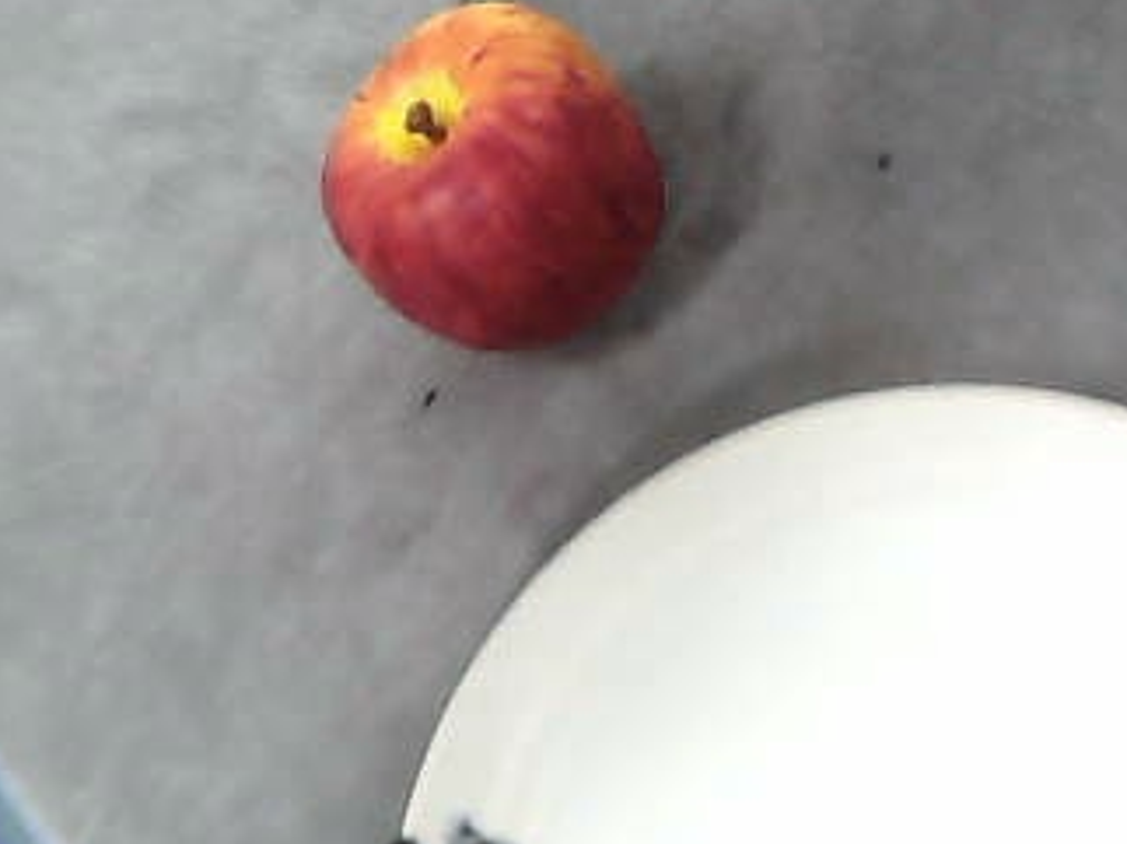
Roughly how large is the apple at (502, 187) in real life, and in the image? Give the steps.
Actual size ≈ 7.5 cm
Endpoints: (379, 64), (614, 300)
Size in pixels = sqrt((614 - 379)^2 + (300 - 64)^2) = 333 px
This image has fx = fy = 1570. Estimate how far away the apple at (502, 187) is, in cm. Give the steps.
Distance = focal length * actual size / size in pixels = 1570 * 7.5 / 333 = 35.4 cm
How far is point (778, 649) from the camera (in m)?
0.329
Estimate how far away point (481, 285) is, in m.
0.345
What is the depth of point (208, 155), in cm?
47.7
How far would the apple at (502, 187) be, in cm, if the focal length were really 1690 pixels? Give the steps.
Distance = focal length * actual size / size in pixels = 1690 * 7.5 / 333 = 38.1 cm
